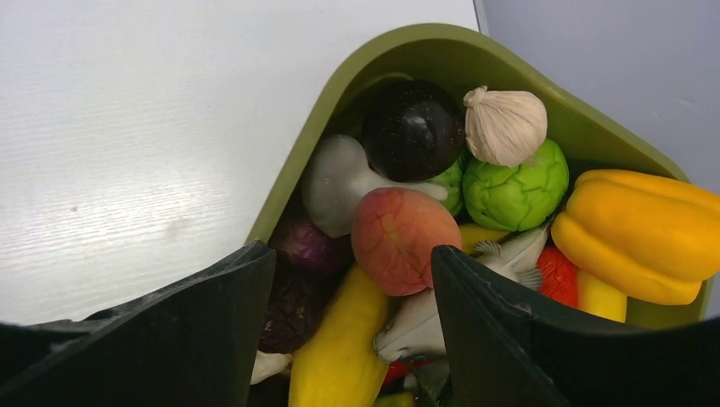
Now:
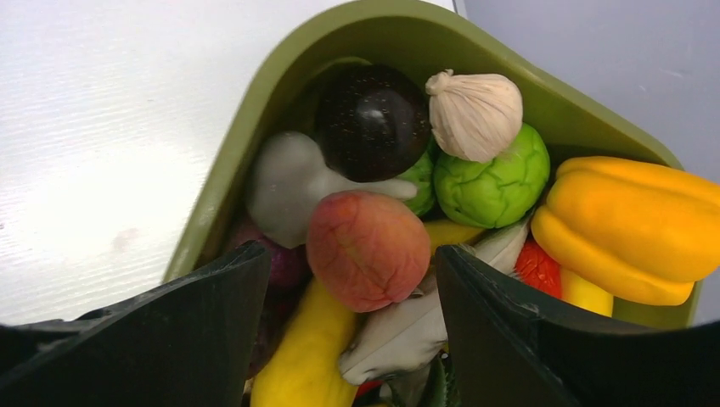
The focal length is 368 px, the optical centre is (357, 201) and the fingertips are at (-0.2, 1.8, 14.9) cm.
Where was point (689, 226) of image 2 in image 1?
[695, 230]
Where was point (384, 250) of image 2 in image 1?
[424, 237]
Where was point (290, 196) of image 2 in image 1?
[339, 189]
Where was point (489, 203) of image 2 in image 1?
[514, 206]
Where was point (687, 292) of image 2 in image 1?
[695, 292]
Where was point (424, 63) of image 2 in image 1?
[462, 80]
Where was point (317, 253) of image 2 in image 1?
[362, 239]
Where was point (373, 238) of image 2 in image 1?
[415, 226]
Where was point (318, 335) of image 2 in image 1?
[356, 316]
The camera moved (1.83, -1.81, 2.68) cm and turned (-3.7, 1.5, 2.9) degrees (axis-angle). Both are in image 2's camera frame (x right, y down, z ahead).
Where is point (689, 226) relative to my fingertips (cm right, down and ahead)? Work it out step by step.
Match in image 1: (695, 230)
Lens distortion: small
With the camera's turn undone = (695, 230) rotated by (3.7, -1.5, -2.9) degrees = (678, 189)
Parallax in y = 189 - 226 = -37 px
Pixels from centre = 189 - 201 = -12 px
Depth = (focal length * move down - pixels from centre * move ahead) / parallax = (368 * (-1.81) - (-12) * 2.68) / (-37) = (-666.08 - (-32.16)) / (-37) = -633.92 / (-37) = 17.1 cm
Right of the camera: about 15.7 cm
Down from the camera: about 1.2 cm
Offset = (right, down, depth) - fingertips = (15.7, 1.2, 17.1) - (-0.2, 1.8, 14.9) = (15.9, -0.6, 2.2) cm
Between the fingers? no
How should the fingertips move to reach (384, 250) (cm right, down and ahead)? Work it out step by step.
Match in image 1: (424, 237)
Lens distortion: small
With the camera's turn undone = (424, 237) rotated by (3.7, -1.5, -2.9) degrees = (415, 210)
Parallax in y = 210 - 250 = -40 px
Pixels from centre = 210 - 201 = 9 px
Depth = (focal length * move down - pixels from centre * move ahead) / parallax = (368 * (-1.81) - 9 * 2.68) / (-40) = (-666.08 - 24.12) / (-40) = -690.2 / (-40) = 17.3 cm
Right of the camera = (x - centre x) * depth / focal length = (384 - 357) * 17.3 / 368 = 1.3 cm
Down from the camera = (y - centre y) * depth / focal length = (250 - 201) * 17.3 / 368 = 2.3 cm
Offset = (right, down, depth) - fingertips = (1.3, 2.3, 17.3) - (-0.2, 1.8, 14.9) = (1.5, 0.5, 2.4) cm
Between the fingers? no
